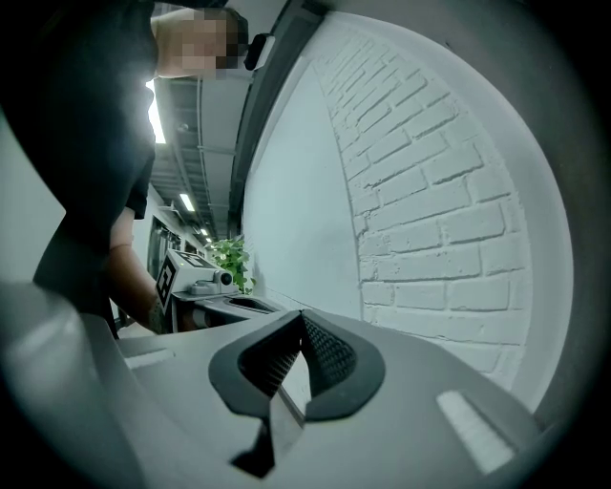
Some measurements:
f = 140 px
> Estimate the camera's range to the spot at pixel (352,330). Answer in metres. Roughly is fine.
0.08 metres
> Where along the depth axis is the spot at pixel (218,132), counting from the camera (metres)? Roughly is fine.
1.29 metres
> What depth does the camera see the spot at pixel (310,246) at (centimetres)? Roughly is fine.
61 centimetres
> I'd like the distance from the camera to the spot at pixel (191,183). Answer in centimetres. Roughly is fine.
226 centimetres
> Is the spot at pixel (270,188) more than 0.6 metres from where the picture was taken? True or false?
true
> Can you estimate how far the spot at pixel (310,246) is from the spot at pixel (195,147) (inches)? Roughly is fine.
92 inches
